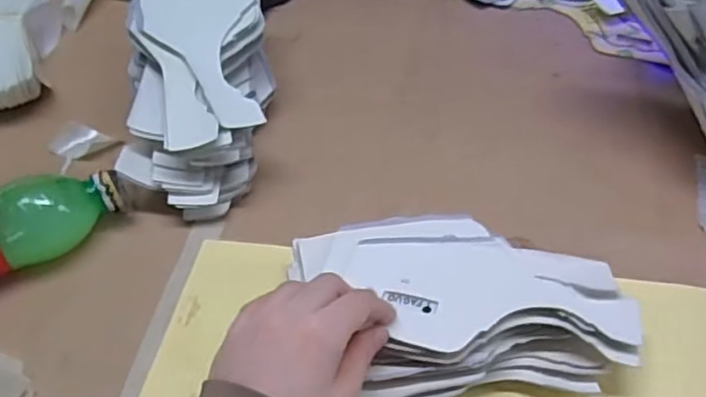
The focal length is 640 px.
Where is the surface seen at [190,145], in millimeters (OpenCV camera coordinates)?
(-113, -37, 472)

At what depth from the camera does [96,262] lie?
0.499 metres

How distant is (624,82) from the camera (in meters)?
0.591

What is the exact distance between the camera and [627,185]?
51.9 centimetres

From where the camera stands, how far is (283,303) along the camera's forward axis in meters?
0.337

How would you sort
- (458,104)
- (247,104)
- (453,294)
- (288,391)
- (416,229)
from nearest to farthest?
(288,391)
(453,294)
(416,229)
(247,104)
(458,104)

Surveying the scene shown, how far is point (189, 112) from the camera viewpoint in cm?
48.3

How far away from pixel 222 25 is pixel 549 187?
11.59 inches

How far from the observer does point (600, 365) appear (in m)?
0.396

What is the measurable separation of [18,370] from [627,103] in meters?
0.521

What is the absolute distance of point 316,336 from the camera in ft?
1.021

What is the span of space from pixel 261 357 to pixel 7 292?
0.834 ft

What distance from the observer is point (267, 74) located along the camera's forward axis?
0.580 meters

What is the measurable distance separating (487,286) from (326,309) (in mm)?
123

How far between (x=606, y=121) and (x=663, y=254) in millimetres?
146

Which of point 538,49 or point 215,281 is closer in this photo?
point 215,281

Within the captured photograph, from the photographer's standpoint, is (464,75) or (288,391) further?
(464,75)

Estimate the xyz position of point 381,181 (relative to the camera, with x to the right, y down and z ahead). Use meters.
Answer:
(0.025, -0.014, 0.529)

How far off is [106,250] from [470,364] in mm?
288

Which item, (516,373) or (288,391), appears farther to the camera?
(516,373)

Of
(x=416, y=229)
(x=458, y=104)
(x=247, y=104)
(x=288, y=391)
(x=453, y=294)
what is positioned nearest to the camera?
(x=288, y=391)

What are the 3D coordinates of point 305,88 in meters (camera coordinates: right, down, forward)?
(-0.041, -0.100, 0.601)

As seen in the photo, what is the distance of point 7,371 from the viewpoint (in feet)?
1.361
